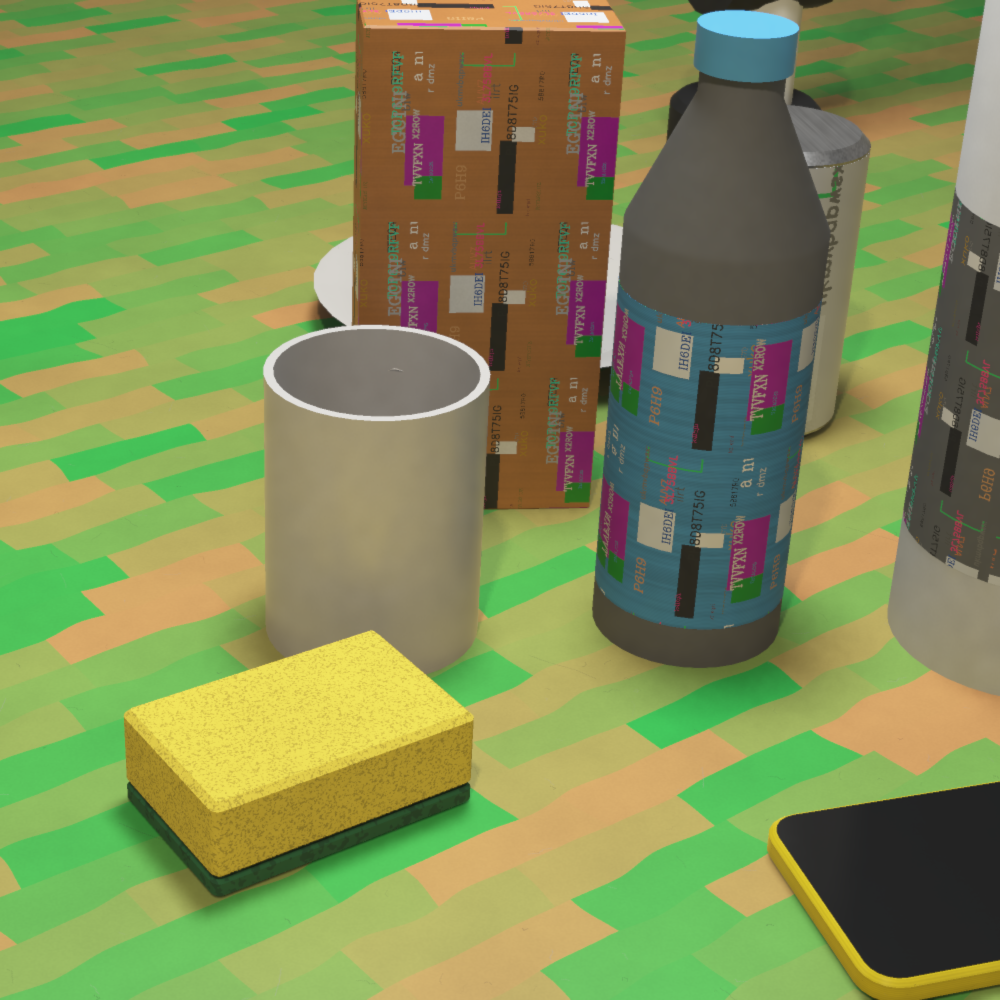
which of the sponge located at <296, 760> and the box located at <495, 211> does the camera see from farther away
The box
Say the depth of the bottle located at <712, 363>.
0.623 m
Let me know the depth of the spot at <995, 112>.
0.602 m
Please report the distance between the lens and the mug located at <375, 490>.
0.625 m
